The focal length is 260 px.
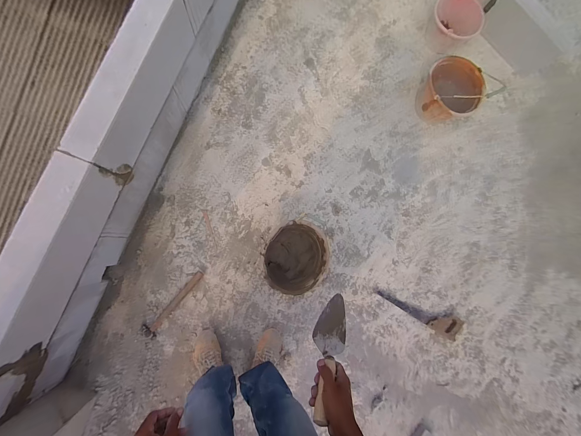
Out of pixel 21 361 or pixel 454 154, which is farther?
pixel 454 154

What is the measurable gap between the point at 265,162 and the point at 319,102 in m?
0.40

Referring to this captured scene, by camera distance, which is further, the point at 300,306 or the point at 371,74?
the point at 371,74

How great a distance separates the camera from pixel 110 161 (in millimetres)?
794

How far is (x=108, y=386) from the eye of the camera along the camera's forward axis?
3.223 feet

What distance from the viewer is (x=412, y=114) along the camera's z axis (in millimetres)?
1314

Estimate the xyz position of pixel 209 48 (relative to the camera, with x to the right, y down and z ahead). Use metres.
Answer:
(-0.353, -0.734, 1.130)

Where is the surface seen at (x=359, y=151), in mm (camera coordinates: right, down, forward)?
(338, -325, 1276)

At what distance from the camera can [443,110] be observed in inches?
44.95

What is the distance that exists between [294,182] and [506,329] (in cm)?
125.6

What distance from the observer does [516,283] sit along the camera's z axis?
1.29 metres

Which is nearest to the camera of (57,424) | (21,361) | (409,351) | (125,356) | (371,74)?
(21,361)

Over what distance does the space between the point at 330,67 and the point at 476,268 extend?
1218mm

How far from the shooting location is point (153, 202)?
1.11 metres

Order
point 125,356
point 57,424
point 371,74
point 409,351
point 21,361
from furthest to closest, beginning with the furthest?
point 371,74 → point 409,351 → point 125,356 → point 57,424 → point 21,361

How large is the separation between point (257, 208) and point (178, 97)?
0.55 m

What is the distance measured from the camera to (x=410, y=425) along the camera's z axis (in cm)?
113.1

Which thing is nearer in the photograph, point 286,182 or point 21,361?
point 21,361

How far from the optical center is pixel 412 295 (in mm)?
1225

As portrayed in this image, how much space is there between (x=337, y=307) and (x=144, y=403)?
2.887ft

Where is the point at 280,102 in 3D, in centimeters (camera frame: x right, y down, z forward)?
(-4.9, -55.0, 123.8)

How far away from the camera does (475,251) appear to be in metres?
1.28

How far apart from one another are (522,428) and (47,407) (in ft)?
6.24
